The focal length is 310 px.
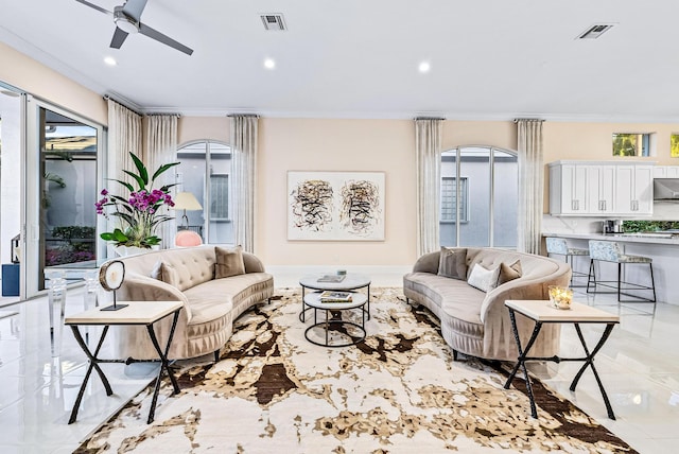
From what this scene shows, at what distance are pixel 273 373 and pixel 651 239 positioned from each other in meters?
5.67

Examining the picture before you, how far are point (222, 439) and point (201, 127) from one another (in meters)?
6.09

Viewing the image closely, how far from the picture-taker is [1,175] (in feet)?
14.5

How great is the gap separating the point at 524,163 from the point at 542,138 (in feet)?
2.20

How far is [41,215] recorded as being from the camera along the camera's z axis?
439 cm

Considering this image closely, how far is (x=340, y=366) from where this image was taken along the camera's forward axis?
98.0 inches

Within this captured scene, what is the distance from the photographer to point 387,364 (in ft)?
8.30

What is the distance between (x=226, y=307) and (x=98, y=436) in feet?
4.00

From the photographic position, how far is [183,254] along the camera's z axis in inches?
141

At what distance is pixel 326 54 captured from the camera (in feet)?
13.6

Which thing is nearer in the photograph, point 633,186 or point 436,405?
point 436,405

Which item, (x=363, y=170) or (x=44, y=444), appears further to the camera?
(x=363, y=170)

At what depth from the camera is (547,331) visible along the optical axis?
8.04 ft

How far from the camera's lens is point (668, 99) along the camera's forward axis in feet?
18.3

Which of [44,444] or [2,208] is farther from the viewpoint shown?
[2,208]

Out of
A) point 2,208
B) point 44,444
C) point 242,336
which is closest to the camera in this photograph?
point 44,444

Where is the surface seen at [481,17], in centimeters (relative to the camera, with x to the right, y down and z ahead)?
(155, -230, 335)

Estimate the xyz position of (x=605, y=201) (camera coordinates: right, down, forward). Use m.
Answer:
(5.39, -0.53, 6.19)

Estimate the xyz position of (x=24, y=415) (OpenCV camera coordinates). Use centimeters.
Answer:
(-191, 114, 186)

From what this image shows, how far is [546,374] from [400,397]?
1.23m

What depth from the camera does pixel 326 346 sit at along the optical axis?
2.85 metres

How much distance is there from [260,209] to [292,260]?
4.10 ft

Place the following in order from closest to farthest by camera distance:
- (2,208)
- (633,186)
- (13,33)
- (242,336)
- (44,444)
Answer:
(44,444)
(242,336)
(13,33)
(2,208)
(633,186)
